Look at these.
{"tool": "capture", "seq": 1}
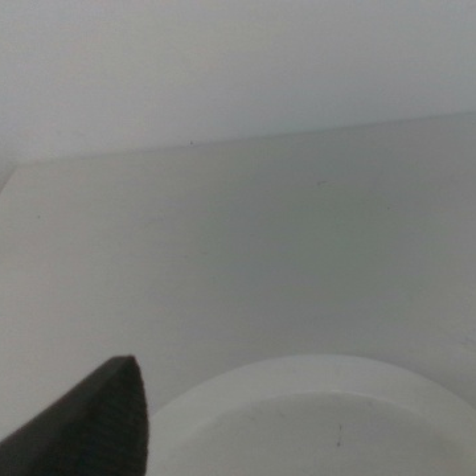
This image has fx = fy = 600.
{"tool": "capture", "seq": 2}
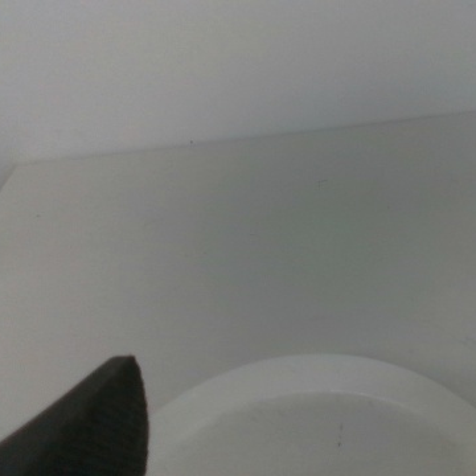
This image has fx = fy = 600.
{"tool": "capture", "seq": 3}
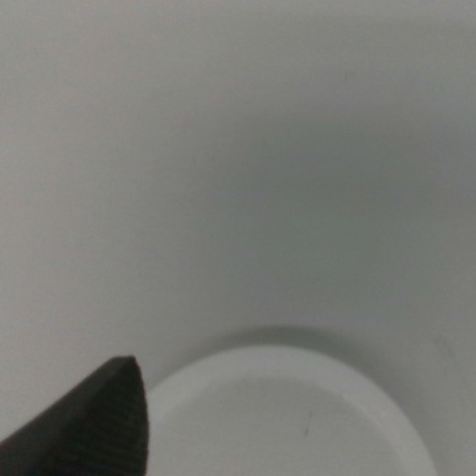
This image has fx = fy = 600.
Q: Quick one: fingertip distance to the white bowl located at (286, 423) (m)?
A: 0.243
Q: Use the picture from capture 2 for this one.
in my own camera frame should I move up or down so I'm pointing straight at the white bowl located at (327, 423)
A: down
